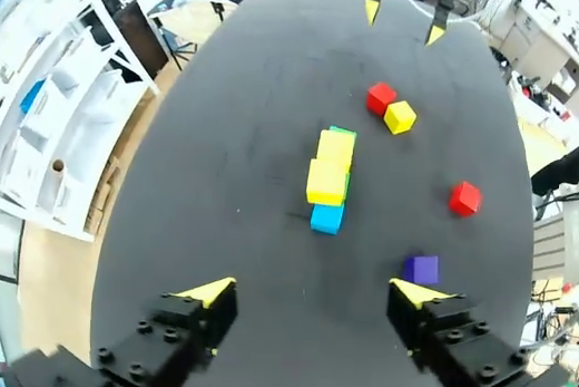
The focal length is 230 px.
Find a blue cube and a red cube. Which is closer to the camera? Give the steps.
Blue cube: pixel (326, 218), depth: about 24.1 cm
Red cube: pixel (381, 95), depth: about 29.4 cm
Compare the depths: 24.1 < 29.4
Answer: blue cube
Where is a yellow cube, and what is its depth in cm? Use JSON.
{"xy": [401, 117], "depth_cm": 28.0}
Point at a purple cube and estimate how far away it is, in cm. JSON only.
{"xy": [420, 269], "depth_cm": 22.1}
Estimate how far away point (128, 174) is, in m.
0.301
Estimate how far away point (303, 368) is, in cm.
21.4
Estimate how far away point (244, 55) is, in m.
0.373
